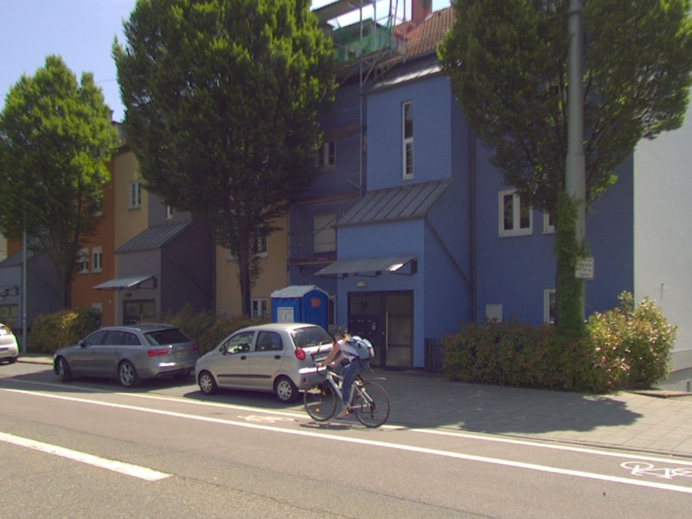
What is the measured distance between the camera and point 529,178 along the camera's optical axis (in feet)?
60.1

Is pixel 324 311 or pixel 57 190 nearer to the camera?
pixel 324 311

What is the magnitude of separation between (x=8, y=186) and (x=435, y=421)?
22.1 m

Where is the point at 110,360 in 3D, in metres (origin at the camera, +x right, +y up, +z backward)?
(-5.86, -2.43, -15.85)

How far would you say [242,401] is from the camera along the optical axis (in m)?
13.4

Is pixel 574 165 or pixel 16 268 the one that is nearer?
pixel 574 165

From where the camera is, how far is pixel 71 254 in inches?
1092

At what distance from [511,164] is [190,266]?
41.6ft

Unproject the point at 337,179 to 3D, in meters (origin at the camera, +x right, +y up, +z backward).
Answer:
(-0.32, 2.59, -22.34)

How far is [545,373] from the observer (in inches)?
536

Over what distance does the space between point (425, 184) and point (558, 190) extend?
4.67m

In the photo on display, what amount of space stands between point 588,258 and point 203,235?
16.0 m

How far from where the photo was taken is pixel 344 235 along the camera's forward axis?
61.6ft

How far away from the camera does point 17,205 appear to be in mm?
25636

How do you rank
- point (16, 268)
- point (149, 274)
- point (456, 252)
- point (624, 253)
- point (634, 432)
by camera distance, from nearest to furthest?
1. point (634, 432)
2. point (624, 253)
3. point (456, 252)
4. point (149, 274)
5. point (16, 268)

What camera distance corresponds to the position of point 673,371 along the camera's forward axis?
53.3 feet

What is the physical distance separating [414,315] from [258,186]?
5.91 metres

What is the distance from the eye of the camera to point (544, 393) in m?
13.3

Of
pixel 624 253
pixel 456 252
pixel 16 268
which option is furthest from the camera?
pixel 16 268

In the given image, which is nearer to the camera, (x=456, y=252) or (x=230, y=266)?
(x=456, y=252)

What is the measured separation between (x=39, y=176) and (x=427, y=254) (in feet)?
56.0

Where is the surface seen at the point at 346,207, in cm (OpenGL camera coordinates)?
(-4, 166, -2209)

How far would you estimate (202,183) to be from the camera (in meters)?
19.0
